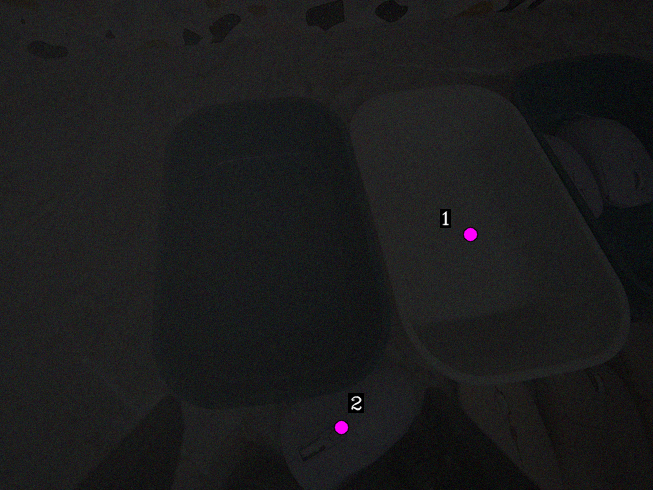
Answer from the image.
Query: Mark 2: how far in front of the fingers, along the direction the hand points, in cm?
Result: 6.8
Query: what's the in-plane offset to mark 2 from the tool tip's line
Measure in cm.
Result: right: 3.1; down: 11.5
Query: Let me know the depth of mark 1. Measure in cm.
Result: 30.1
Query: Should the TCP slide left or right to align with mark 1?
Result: right
